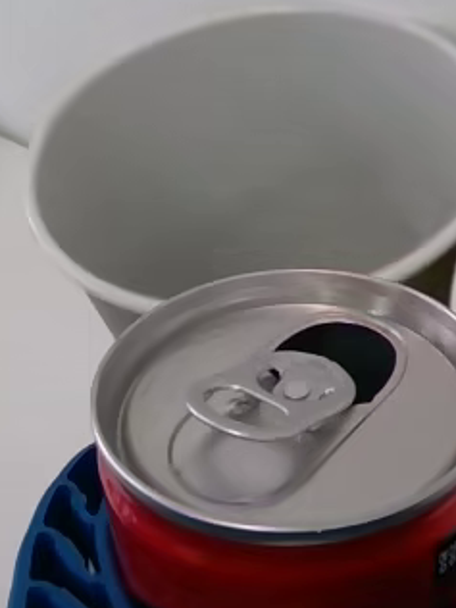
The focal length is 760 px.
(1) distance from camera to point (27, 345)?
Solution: 0.564m.
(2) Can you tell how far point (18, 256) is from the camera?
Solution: 0.627m.
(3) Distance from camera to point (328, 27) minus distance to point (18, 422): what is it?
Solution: -0.145m.
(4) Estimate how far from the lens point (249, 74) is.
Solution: 0.406m.
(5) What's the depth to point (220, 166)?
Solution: 0.440m.
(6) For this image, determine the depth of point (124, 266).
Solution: 0.403m.
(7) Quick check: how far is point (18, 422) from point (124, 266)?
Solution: 0.174m.
